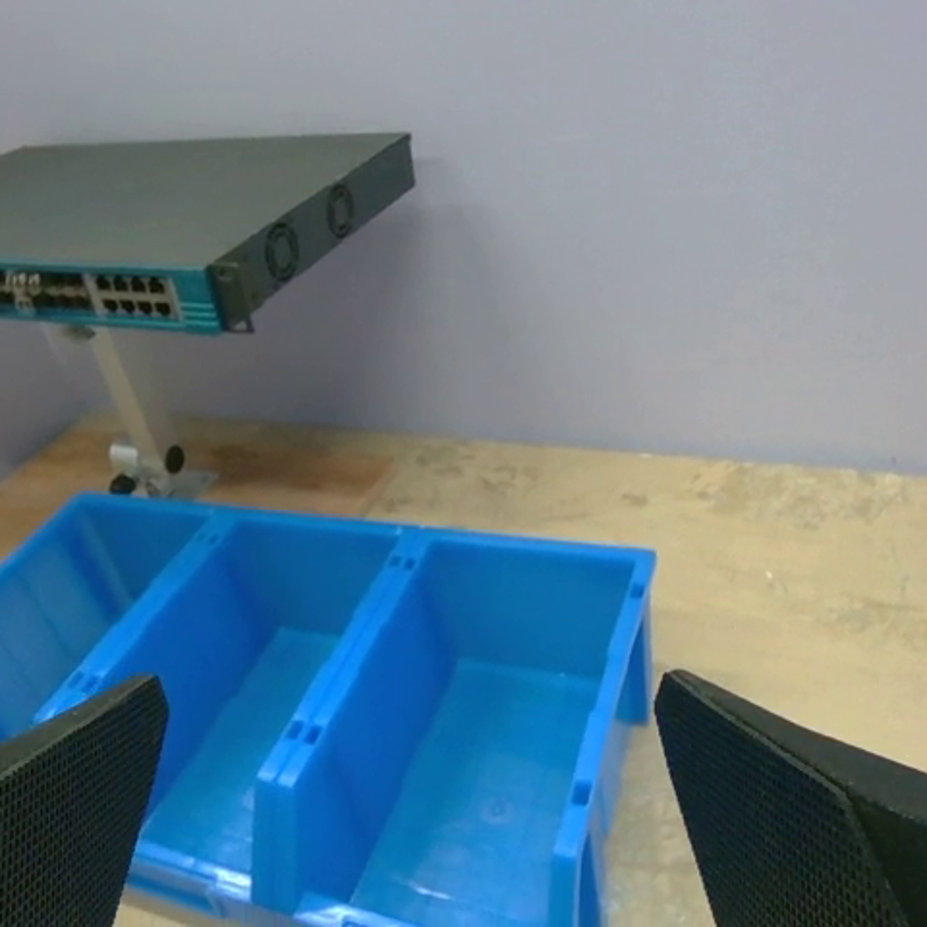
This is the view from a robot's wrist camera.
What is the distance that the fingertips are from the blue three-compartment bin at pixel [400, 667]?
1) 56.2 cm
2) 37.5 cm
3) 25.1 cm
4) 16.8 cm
2
